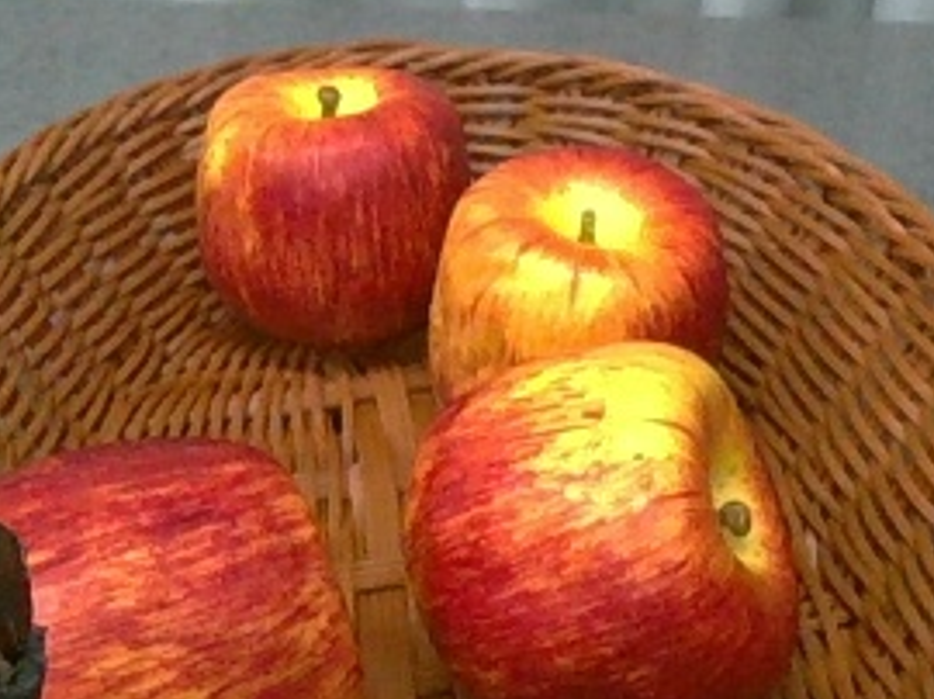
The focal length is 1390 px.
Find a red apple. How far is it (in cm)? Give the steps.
Location: (333, 167)
Endpoints: (333, 70), (333, 344)
Apparent size = 344 - 70 = 274 px
Actual size ≈ 6.8 cm
Distance = focal length * actual size / apparent size = 1390 * 6.8 / 274 = 34.5 cm
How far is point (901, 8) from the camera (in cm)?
63.4
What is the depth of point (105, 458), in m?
0.227
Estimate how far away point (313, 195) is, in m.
0.316
